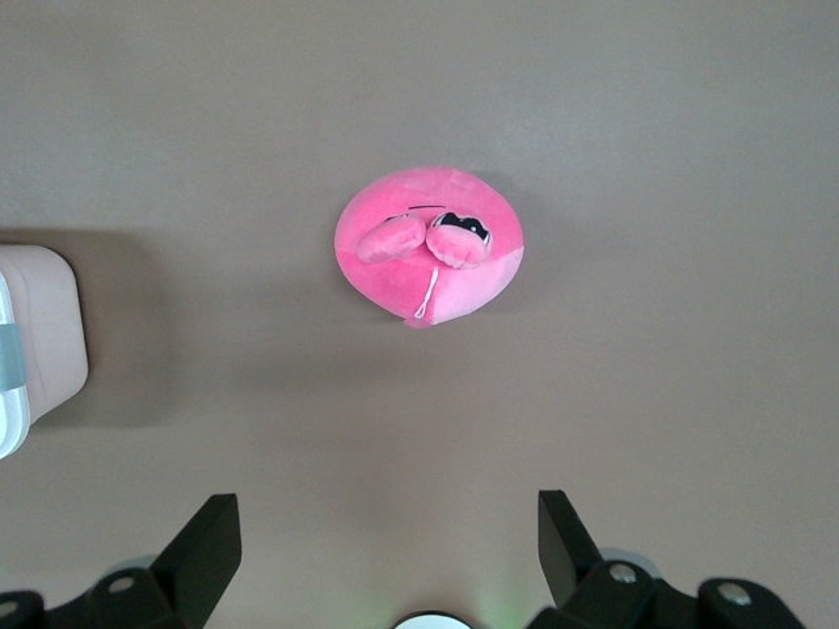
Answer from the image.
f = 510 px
Q1. If objects in the photo were listed from top to bottom, which of the lid at pixel 13,372 or the hot-pink plush toy at pixel 429,243 would come later?
A1. the lid

Q2. If I tell you to grab whichever is farther right in the image, which do you take, the hot-pink plush toy at pixel 429,243 or the lid at pixel 13,372?
A2. the hot-pink plush toy

Q3. Dragging the lid at pixel 13,372 to the right in the image: away from the centre or toward the centre?
A3. toward the centre

